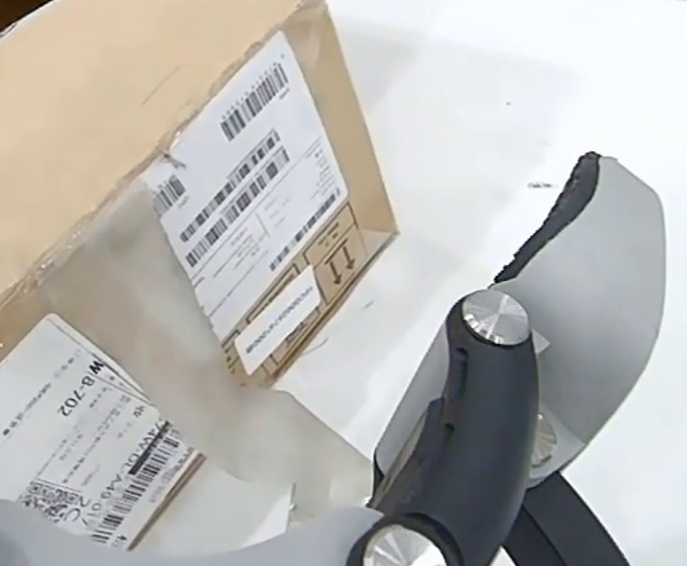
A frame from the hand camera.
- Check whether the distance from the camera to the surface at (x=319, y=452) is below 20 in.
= Yes
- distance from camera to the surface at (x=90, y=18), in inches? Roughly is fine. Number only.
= 10
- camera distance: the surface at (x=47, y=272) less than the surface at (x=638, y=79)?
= Yes
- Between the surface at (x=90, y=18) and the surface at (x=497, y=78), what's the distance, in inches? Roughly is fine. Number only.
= 9
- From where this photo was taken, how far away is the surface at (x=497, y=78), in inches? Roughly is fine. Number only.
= 15
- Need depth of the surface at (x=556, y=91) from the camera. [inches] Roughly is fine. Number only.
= 15
